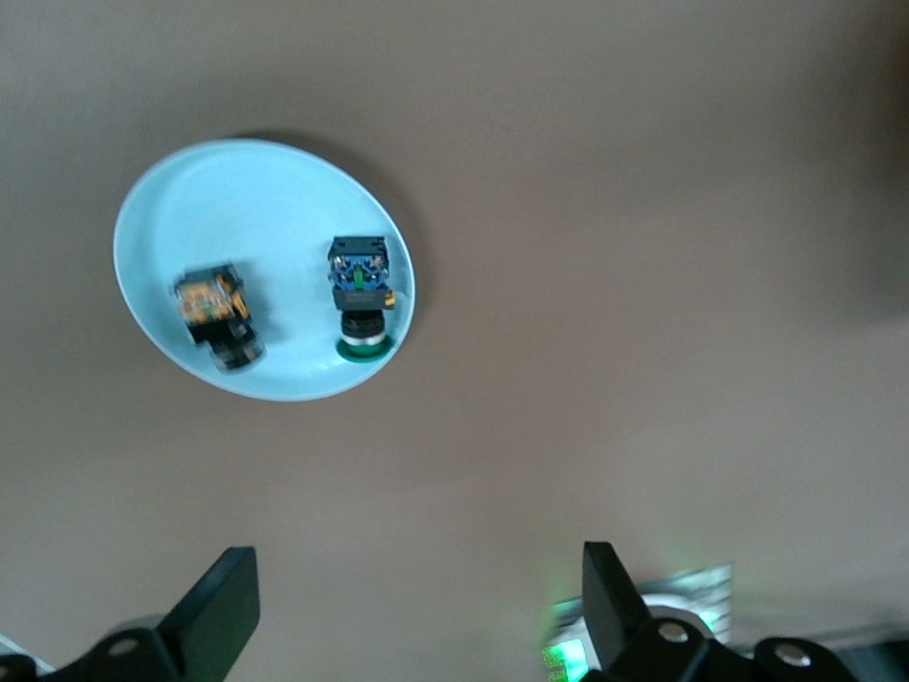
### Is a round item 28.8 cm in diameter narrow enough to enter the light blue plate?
no

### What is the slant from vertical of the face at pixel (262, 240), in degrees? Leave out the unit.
89

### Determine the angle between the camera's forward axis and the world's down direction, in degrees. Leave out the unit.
34

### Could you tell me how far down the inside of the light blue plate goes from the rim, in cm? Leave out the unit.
1.8

